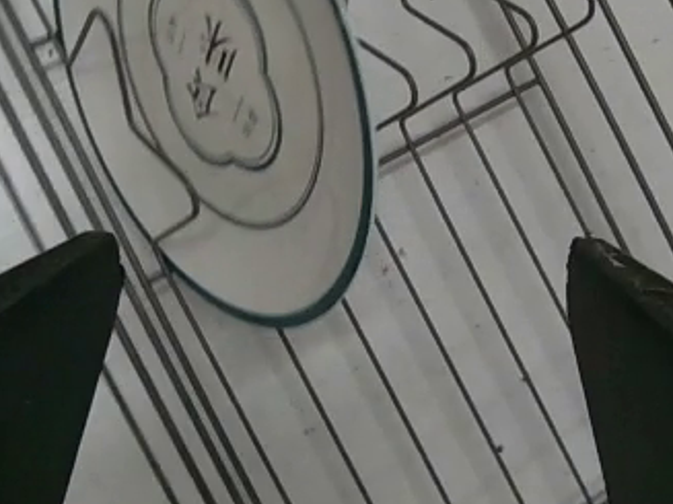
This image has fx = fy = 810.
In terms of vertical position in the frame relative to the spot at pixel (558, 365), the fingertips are further up.
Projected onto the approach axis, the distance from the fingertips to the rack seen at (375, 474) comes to 1.7 inches.
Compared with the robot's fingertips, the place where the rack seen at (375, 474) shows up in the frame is lower.
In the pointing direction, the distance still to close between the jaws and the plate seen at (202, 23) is 5.1 inches.
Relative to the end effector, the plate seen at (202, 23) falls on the left.
